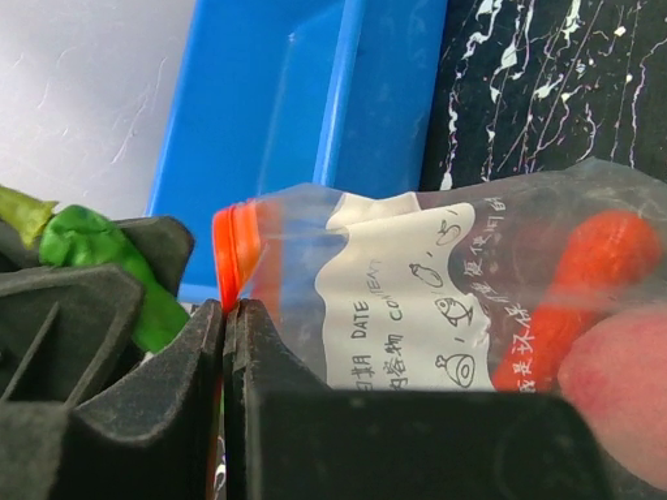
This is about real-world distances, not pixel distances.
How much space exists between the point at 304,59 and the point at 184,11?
0.211 meters

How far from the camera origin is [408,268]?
0.627ft

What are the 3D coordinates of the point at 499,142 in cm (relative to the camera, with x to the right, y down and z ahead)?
(12.0, -7.9, 43.4)

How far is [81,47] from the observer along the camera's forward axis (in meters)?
0.659

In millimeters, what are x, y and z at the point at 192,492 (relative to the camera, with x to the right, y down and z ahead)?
(-21, 35, 80)

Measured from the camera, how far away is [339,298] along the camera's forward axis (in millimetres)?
176

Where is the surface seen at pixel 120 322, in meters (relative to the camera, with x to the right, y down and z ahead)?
(-0.064, 0.022, 0.163)

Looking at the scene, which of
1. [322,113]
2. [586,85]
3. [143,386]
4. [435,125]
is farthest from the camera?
[322,113]

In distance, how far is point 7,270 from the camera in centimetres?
21.8

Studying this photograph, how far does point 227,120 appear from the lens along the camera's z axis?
641mm

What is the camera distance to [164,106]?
0.731m

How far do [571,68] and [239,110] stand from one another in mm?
368

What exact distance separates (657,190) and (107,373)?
0.312 metres

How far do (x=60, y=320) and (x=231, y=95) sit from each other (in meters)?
0.516

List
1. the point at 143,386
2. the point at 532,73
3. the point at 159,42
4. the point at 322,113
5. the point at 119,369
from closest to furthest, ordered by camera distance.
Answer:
the point at 143,386
the point at 119,369
the point at 532,73
the point at 322,113
the point at 159,42

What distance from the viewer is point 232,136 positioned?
64.4 cm

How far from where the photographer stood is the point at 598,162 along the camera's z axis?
37.6 centimetres

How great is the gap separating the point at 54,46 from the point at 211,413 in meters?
0.673

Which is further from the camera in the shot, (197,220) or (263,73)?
(263,73)

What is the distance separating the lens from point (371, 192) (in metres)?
0.424

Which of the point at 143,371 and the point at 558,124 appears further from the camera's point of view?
the point at 558,124

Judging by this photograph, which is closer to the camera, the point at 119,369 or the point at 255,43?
the point at 119,369

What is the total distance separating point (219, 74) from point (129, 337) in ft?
1.717
